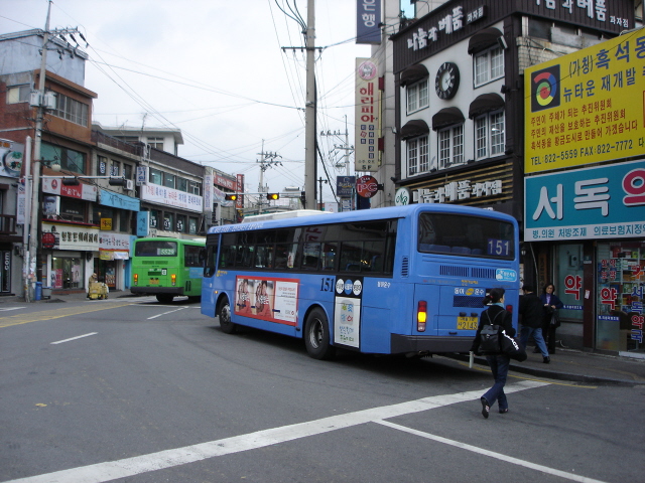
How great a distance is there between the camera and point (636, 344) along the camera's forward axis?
40.3ft

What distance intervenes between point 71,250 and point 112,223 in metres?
4.89

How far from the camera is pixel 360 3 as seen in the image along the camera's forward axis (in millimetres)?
27859

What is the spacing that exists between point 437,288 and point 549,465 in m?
4.46

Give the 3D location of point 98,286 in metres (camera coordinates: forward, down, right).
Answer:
(31.34, 2.50, -12.49)

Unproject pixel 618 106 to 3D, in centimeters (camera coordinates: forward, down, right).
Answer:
(1262, -304, 663)

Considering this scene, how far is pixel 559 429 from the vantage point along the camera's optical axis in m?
6.66

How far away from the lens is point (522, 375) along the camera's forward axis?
35.3ft

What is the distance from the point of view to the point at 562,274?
14188 millimetres

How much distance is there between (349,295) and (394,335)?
155cm

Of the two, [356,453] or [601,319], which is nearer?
[356,453]

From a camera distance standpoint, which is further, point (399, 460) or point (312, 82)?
point (312, 82)

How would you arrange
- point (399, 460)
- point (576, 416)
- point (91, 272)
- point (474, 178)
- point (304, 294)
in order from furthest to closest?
point (91, 272) → point (474, 178) → point (304, 294) → point (576, 416) → point (399, 460)

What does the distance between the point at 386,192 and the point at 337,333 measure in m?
17.9

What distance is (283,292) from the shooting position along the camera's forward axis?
1292 cm

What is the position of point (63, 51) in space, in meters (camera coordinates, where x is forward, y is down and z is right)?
(34.34, -11.60, -15.78)

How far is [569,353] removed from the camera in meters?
13.2

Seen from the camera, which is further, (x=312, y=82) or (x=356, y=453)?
(x=312, y=82)

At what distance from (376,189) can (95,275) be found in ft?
55.6

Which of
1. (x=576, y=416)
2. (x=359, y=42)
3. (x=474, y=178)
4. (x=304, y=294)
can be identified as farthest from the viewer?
(x=359, y=42)

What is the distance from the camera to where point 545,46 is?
1644 centimetres

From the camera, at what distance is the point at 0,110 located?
33.7 metres

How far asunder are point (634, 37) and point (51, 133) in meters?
31.0
